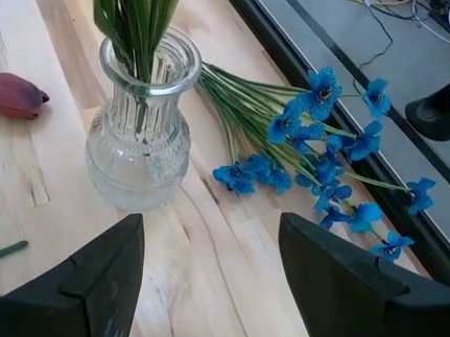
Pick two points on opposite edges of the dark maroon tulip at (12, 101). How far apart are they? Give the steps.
Real size ~ 3.4 cm
Opposite edges: (6, 116), (23, 79)
Apparent size = sqrt((23 - 6)**2 + (116 - 79)**2) = 41 px
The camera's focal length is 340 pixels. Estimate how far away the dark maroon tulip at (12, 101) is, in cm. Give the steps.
Depth = focal length * real size / apparent size = 340 * 3.4 / 41 = 28.2 cm
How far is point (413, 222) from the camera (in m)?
0.30
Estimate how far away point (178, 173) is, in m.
0.25
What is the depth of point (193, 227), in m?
0.27
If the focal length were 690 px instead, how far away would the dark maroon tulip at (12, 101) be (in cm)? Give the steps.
Depth = focal length * real size / apparent size = 690 * 3.4 / 41 = 57.2 cm
